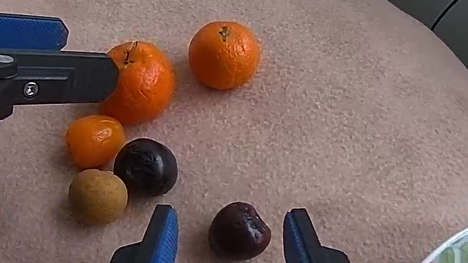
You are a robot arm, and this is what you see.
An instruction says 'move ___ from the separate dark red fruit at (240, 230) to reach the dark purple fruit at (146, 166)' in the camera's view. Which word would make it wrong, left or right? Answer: Right
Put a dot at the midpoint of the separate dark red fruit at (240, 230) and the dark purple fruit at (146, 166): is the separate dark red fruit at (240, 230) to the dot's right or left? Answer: Right
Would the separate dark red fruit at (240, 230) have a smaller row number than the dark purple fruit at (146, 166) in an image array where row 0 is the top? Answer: No
